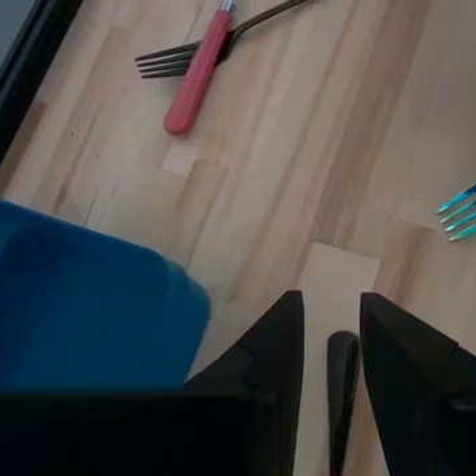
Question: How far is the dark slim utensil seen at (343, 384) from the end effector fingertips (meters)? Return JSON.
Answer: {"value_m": 0.135}

